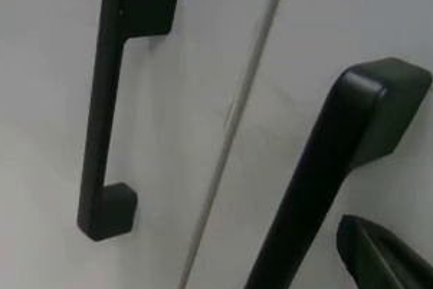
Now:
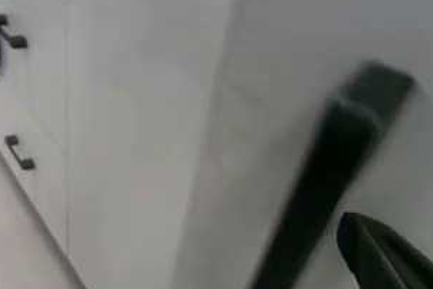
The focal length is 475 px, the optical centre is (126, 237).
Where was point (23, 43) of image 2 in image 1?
out of view
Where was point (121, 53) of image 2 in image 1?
out of view
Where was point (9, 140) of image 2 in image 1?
out of view
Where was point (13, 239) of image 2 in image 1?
out of view
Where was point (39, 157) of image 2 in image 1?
out of view
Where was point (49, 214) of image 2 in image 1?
out of view
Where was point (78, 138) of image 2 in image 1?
out of view
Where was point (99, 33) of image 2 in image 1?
out of view
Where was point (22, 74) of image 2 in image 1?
out of view
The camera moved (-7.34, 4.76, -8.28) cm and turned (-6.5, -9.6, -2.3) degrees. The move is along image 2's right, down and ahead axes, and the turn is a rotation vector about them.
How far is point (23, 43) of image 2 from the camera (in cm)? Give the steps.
Match in image 1: out of view, so can't triangulate
Depth by eye ~ 66.4 cm
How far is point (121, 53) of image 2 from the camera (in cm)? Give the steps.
Match in image 1: out of view, so can't triangulate
Depth by eye ~ 44.8 cm
